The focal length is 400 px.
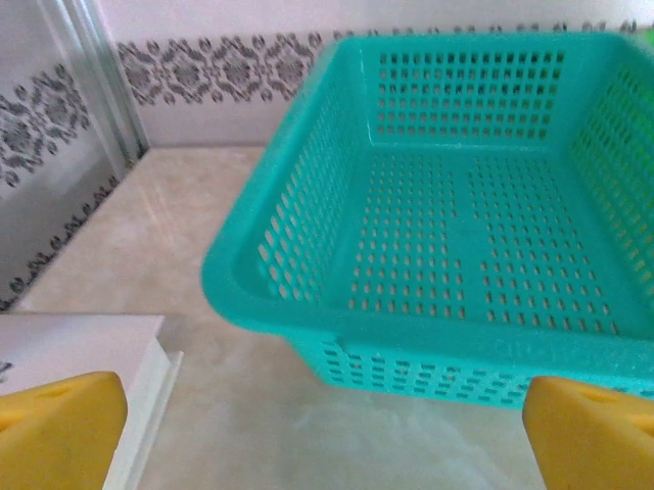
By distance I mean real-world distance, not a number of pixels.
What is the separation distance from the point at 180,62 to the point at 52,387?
44.5 cm

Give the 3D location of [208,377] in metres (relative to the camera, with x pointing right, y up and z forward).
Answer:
(-0.067, -0.078, 0.241)

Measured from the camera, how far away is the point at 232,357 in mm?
250

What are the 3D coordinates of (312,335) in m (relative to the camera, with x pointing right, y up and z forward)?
(-0.003, -0.030, 0.137)

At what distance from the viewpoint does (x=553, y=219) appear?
31.9cm

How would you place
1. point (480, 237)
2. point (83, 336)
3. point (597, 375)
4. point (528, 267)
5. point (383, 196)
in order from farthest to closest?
point (383, 196)
point (480, 237)
point (528, 267)
point (83, 336)
point (597, 375)

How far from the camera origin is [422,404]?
0.721 ft

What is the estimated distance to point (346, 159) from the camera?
35.9cm

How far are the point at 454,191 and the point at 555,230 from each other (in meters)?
0.087

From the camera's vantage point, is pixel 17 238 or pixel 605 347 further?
pixel 17 238

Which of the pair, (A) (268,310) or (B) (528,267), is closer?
(A) (268,310)

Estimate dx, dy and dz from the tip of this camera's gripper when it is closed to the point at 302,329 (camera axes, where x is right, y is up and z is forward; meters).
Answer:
(-0.007, 0.007, 0.042)

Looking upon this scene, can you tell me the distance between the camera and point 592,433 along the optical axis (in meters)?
0.072

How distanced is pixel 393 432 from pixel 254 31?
1.307 feet

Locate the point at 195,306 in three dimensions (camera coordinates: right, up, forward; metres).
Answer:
(-0.088, -0.041, 0.285)

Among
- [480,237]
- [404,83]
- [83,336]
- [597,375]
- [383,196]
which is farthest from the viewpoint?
[404,83]

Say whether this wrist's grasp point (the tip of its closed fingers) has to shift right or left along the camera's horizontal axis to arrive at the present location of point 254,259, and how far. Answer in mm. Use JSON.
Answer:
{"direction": "left", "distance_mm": 30}

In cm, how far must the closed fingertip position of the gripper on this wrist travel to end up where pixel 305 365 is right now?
15.3

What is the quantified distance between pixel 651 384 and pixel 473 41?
1.122 feet

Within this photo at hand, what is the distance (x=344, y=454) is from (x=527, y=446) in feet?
0.302

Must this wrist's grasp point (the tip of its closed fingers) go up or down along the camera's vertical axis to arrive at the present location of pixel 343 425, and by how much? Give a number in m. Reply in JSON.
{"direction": "down", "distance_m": 0.061}

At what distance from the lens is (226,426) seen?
0.717ft

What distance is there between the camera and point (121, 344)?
214 mm

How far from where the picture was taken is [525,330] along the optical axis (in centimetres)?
12.8

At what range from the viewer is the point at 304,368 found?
0.791 ft

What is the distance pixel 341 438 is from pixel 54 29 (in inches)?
18.26

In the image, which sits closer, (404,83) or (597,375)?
(597,375)
